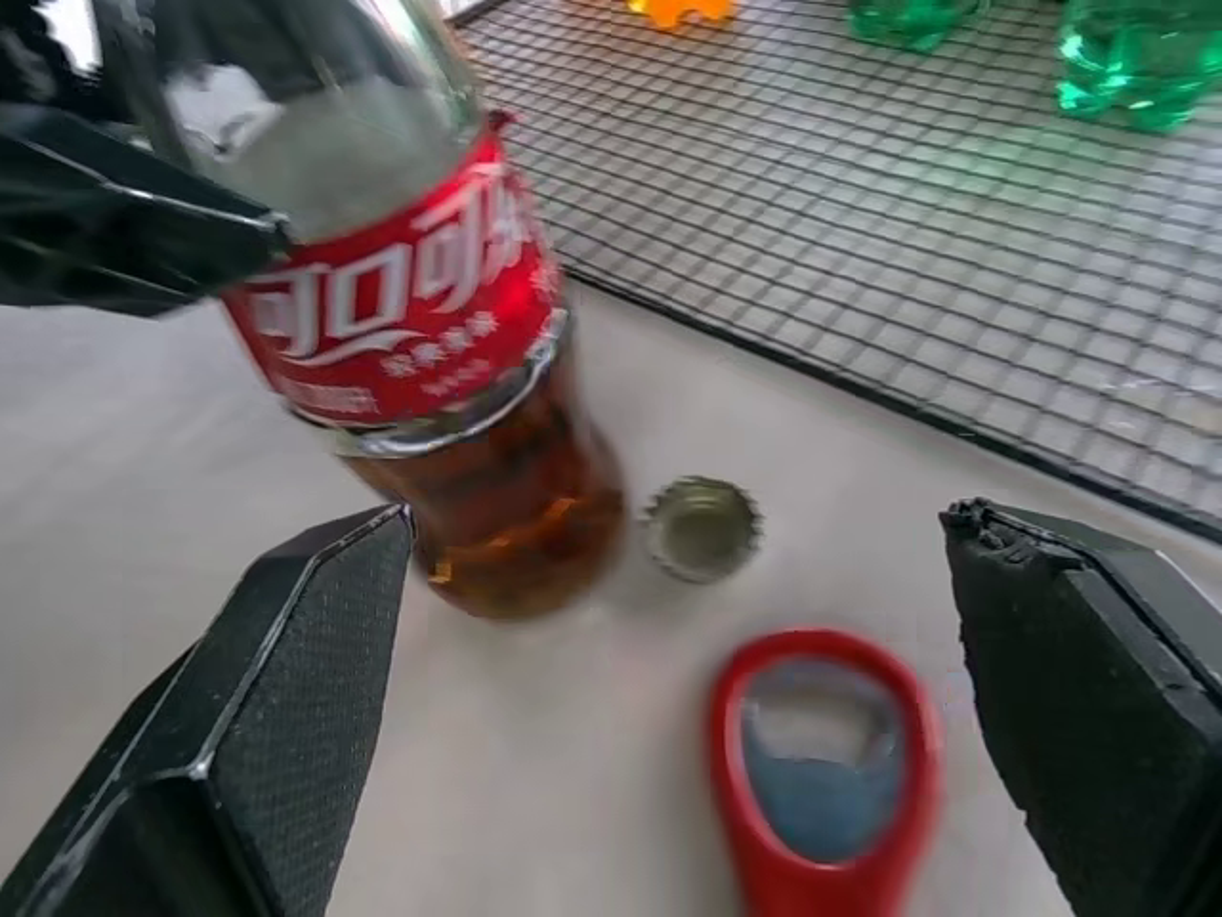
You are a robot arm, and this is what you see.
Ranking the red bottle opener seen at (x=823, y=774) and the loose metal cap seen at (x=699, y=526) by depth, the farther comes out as the loose metal cap.
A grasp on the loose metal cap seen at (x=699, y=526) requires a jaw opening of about 2.7 cm.
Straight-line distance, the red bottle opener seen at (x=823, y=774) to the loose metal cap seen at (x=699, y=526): 6.1 cm.
